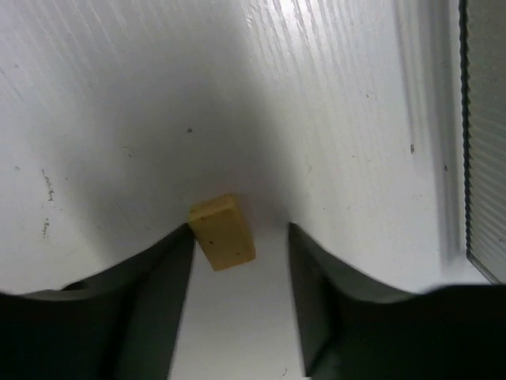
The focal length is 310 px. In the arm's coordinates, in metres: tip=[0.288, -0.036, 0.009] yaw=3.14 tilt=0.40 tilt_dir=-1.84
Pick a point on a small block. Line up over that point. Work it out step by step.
Small block: pixel (217, 221)
Going straight down, the gripper lands at: (240, 229)
Offset right in the picture ≈ -0.011 m
Offset up in the picture ≈ 0.011 m
Picture right, in the arm's axes = (cos(yaw), sin(yaw)) = (cos(3.14), sin(3.14)) = (-1.000, 0.002)
Picture up, in the arm's axes = (-sin(yaw), cos(yaw)) = (-0.002, -1.000)
Move = offset right · picture right + offset up · picture up = -0.011 · (-1.000, 0.002) + 0.011 · (-0.002, -1.000) = (0.011, -0.011) m
New position = tip + move = (0.288, -0.036) + (0.011, -0.011) = (0.299, -0.047) m
Length of the move = √(0.011² + (-0.011)²) = 0.016 m
Lined up before moving (within 0.02 m)? 0.016 < 0.02, so yes
